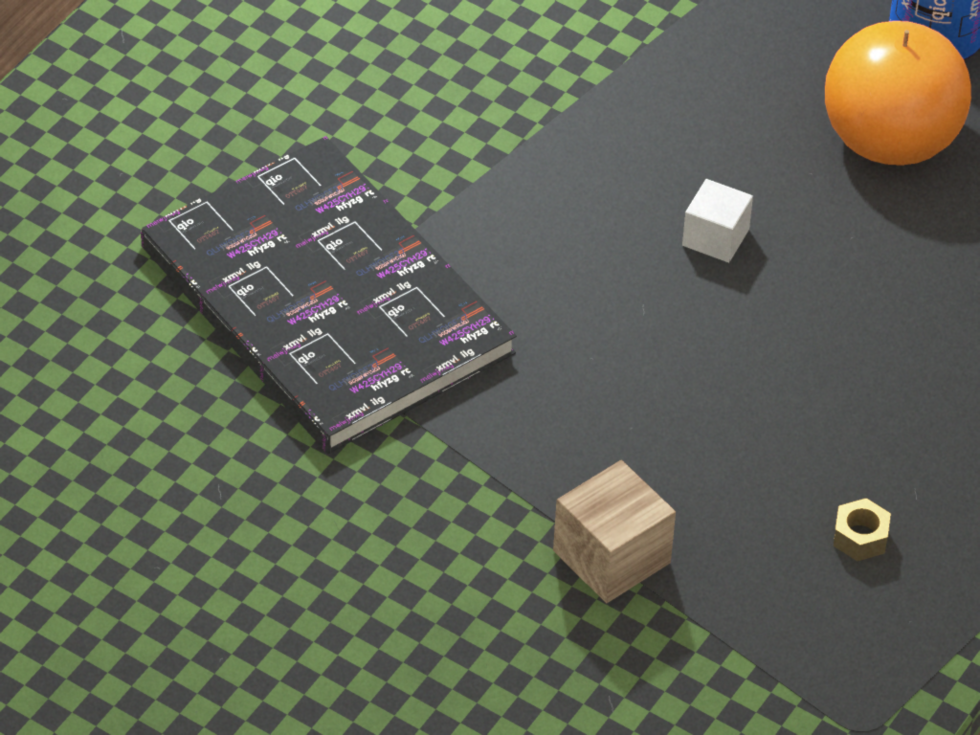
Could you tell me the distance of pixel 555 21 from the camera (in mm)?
2254

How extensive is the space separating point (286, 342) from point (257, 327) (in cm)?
1.8

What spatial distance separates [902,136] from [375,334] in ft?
0.985

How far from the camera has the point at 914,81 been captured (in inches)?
84.18

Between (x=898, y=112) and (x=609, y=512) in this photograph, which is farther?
(x=898, y=112)

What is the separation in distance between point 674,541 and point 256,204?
0.298 m

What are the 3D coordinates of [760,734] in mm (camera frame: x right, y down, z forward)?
(129, 175, 1946)

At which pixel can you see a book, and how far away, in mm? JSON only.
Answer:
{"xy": [327, 293], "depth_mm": 2100}

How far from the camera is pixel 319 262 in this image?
2114mm

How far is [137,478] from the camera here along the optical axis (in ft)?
6.679

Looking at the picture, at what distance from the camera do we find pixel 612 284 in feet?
6.983

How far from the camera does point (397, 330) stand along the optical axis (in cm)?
208.5

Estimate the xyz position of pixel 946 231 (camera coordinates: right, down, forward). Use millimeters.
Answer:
(241, -72, 2160)

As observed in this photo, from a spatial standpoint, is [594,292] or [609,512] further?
[594,292]

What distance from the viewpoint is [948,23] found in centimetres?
221.1

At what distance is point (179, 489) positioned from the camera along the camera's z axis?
2.032 m

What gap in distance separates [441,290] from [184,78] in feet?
0.707

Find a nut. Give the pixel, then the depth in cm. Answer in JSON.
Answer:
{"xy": [864, 518], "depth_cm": 202.4}
